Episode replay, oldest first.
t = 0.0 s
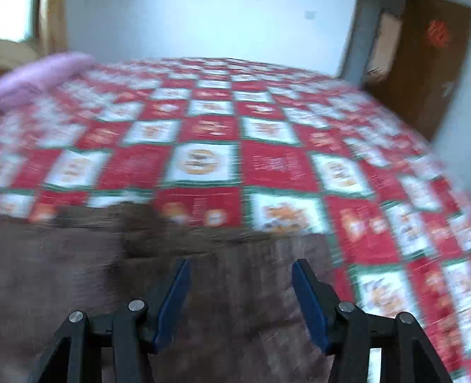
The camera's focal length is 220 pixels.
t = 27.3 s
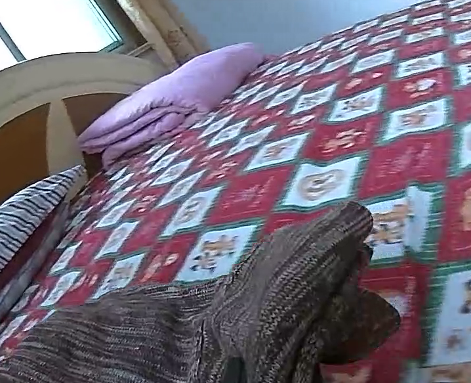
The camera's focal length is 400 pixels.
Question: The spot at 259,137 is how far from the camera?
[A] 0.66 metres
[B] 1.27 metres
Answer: A

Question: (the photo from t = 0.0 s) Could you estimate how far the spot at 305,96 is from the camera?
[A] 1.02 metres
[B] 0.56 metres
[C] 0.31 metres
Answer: B

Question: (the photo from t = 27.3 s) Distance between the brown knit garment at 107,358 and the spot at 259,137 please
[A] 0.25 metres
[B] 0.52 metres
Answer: B

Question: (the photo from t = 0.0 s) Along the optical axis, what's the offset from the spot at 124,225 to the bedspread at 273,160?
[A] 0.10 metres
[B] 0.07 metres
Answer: A

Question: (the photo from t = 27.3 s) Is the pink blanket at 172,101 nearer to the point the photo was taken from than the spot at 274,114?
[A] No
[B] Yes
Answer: A

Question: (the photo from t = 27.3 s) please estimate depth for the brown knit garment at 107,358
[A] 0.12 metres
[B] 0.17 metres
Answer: B

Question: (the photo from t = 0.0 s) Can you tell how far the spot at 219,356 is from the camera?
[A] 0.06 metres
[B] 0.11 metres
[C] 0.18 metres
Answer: B

